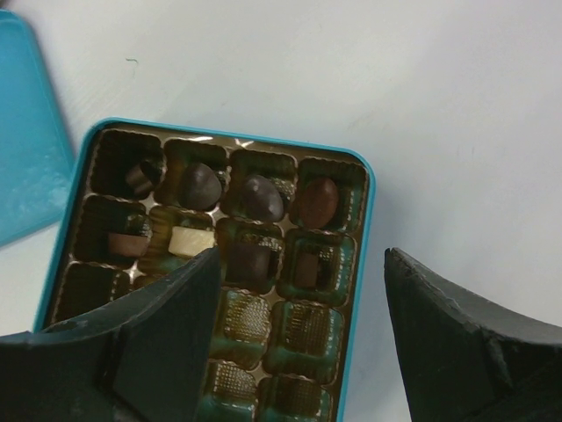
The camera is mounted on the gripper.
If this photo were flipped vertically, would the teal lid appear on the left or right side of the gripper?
left
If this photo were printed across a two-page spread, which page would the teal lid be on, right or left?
left
